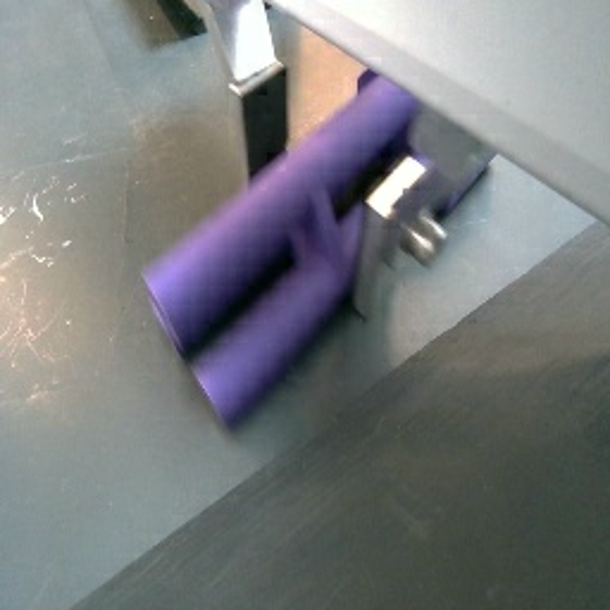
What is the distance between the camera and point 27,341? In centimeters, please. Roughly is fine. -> ~13 centimeters
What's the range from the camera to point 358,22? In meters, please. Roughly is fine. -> ~0.08 meters
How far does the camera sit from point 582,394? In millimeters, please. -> ~68 millimeters
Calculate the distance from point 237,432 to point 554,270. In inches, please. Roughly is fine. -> ~4 inches
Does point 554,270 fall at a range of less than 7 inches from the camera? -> yep
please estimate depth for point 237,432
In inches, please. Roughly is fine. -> ~5 inches
